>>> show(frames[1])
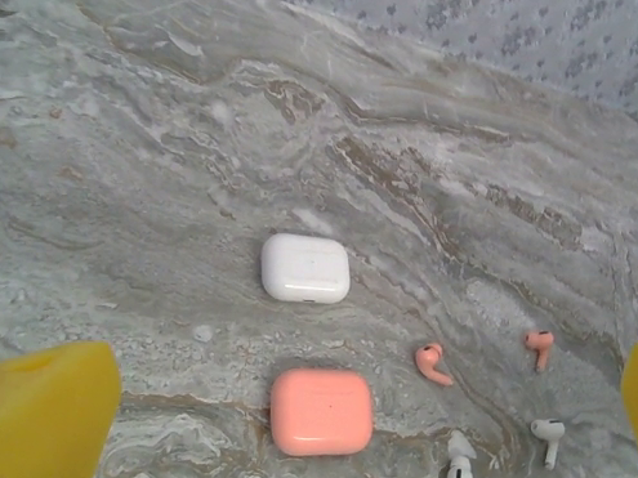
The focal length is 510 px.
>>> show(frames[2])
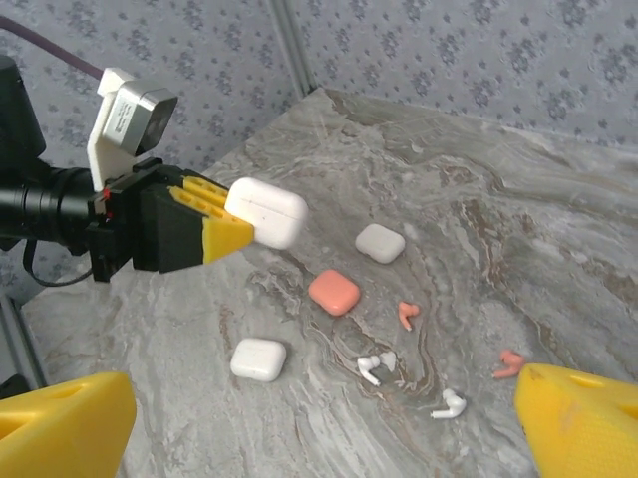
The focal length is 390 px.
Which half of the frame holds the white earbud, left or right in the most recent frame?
right
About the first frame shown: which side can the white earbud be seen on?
right
